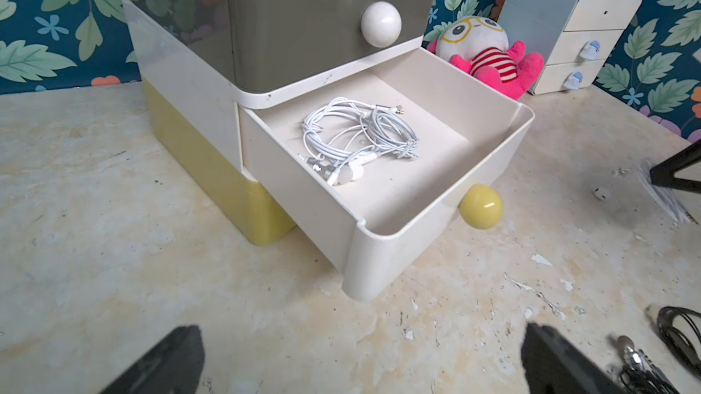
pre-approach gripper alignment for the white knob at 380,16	right by 0.007 m, up by 0.057 m
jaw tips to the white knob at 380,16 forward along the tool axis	0.181 m
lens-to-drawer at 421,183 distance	0.266 m
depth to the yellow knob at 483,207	0.221 m
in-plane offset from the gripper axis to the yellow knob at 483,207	right by 0.073 m, down by 0.044 m
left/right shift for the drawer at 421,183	right by 0.040 m
